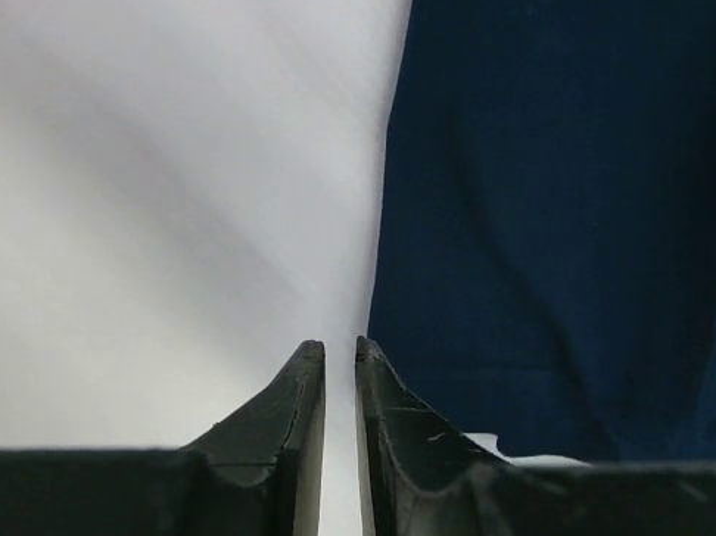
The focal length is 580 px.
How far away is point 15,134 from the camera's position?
208 millimetres

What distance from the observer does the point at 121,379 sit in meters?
0.249

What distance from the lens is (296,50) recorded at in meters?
0.189

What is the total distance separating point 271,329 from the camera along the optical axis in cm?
23.2

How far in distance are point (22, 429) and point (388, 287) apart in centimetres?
19.2

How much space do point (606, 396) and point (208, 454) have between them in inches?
7.68

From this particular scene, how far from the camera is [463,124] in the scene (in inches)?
7.59

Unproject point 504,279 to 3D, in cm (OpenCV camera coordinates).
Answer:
(5.4, 0.4, 21.4)

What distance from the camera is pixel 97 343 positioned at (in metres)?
0.243

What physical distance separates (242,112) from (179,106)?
0.075 ft

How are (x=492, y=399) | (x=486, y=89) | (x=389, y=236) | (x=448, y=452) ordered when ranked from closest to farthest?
1. (x=448, y=452)
2. (x=486, y=89)
3. (x=389, y=236)
4. (x=492, y=399)

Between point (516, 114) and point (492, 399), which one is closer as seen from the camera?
point (516, 114)

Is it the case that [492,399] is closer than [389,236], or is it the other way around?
[389,236]

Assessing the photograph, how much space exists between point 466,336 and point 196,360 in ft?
0.369

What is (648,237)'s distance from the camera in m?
0.203

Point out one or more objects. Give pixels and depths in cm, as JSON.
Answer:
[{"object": "navy shirt", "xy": [592, 177], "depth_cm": 19.6}]

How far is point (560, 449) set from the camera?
0.243 meters

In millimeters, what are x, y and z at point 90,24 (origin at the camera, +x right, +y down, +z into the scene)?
(-90, -82, 191)
